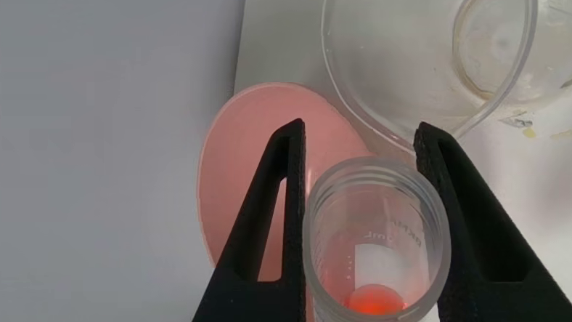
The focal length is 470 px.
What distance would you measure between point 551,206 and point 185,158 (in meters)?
0.26

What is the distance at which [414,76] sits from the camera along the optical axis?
0.897 feet

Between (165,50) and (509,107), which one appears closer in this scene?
(509,107)

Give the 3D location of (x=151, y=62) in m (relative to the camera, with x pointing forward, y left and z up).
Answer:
(0.329, 0.092, 0.068)

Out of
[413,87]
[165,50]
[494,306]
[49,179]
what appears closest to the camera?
[494,306]

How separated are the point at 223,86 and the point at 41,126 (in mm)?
137

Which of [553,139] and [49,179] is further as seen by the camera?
[49,179]

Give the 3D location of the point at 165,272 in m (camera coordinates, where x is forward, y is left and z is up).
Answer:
(0.402, 0.100, -0.093)

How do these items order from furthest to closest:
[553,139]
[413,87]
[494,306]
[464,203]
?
[413,87]
[553,139]
[464,203]
[494,306]

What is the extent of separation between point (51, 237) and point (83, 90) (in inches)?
3.91

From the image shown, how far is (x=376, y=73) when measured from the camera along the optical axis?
0.29m

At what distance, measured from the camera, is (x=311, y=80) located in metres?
0.33

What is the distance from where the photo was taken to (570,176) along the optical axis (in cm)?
22.4

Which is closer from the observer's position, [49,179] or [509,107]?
[509,107]

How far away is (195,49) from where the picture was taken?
352 millimetres

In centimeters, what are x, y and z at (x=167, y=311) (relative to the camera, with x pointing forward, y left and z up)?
(41.8, 10.2, -13.1)

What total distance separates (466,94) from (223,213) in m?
0.17

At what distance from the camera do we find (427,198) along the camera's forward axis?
0.09 metres

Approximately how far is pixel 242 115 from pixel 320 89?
0.225 feet

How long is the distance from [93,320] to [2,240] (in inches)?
3.99

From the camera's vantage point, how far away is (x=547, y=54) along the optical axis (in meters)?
0.22

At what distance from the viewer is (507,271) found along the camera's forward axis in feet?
0.26

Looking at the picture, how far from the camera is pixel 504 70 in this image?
0.23 meters
